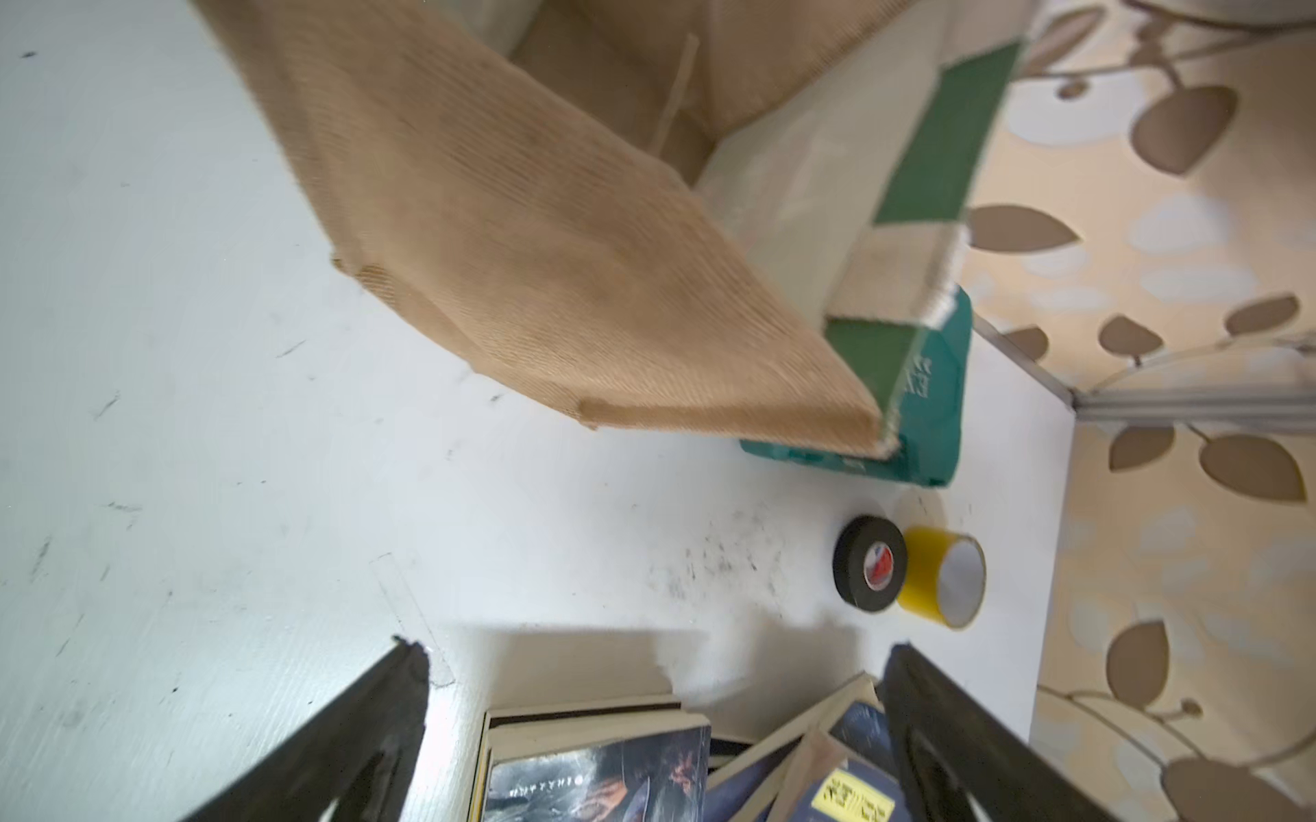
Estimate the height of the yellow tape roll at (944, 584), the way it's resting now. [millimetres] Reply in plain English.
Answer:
I'd say 49 millimetres.
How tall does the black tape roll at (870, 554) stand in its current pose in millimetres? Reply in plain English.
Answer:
It stands 20 millimetres high.
